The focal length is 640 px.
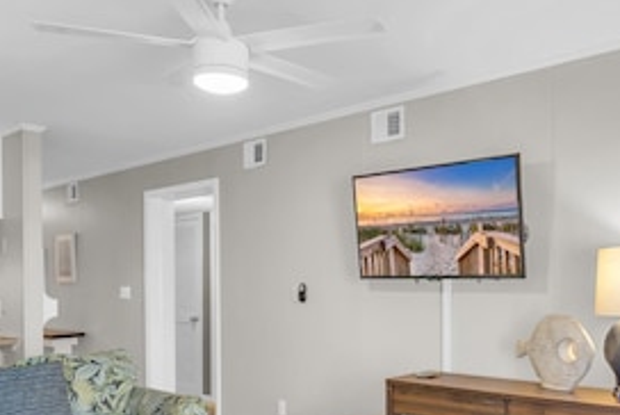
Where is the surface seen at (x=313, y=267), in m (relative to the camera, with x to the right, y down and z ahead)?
(0.03, 0.42, 4.30)

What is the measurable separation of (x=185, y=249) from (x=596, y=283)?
15.9ft

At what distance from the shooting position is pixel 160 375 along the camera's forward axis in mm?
5504

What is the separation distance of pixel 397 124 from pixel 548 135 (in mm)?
966

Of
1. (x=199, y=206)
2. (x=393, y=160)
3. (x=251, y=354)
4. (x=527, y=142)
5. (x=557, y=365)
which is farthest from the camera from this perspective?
(x=199, y=206)

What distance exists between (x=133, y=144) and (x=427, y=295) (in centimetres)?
278

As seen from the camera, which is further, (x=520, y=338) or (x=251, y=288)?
(x=251, y=288)

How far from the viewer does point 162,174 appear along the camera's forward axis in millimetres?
5545

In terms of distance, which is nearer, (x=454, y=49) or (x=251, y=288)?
(x=454, y=49)

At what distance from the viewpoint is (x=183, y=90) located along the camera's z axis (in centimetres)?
389

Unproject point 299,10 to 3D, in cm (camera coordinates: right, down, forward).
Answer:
(-3, -78, 276)

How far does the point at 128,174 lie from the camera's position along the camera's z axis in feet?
19.5

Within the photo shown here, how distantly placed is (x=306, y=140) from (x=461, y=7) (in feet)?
6.04

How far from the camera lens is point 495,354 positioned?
331cm

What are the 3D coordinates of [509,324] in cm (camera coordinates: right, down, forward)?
(107, 63, 327)

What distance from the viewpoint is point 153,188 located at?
18.3 ft

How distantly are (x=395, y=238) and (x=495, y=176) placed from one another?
73 cm

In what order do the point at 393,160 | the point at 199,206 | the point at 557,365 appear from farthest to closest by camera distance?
the point at 199,206 > the point at 393,160 > the point at 557,365

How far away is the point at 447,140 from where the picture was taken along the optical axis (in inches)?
145

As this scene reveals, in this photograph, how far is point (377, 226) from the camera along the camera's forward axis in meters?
3.80

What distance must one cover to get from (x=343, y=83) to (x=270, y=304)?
1699 millimetres

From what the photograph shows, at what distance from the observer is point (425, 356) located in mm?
3615

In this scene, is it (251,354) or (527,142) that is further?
(251,354)
